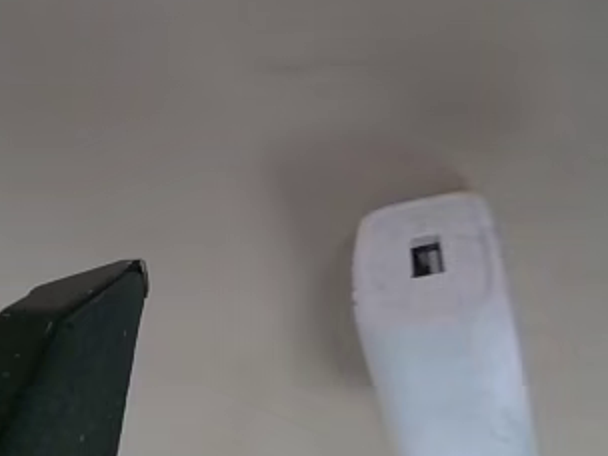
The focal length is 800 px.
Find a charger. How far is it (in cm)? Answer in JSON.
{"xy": [451, 373], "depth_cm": 11.6}
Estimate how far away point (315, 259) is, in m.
0.140
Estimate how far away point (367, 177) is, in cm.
13.3
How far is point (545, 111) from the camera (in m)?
0.125
